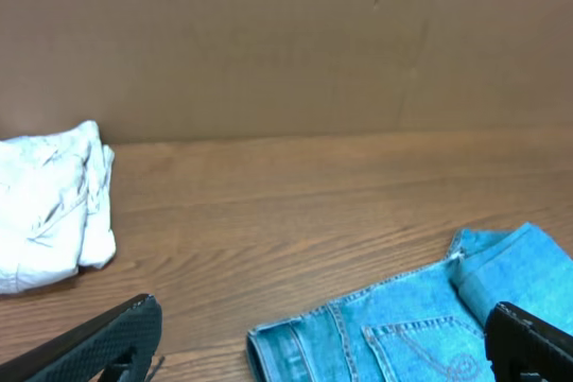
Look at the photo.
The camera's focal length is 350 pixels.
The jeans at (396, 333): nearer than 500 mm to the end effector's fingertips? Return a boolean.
true
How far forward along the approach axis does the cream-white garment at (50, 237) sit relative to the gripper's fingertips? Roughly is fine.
approx. 23 cm
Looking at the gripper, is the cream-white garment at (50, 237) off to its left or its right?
left
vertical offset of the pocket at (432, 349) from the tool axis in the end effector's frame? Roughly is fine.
23 cm down
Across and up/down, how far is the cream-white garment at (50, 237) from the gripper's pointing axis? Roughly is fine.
30 cm left, then 13 cm down
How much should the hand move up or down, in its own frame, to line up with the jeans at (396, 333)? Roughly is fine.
22 cm down
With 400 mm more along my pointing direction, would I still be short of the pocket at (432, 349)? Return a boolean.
false
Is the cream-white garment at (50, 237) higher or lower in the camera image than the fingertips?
higher
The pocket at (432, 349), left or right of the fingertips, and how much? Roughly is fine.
11 cm right
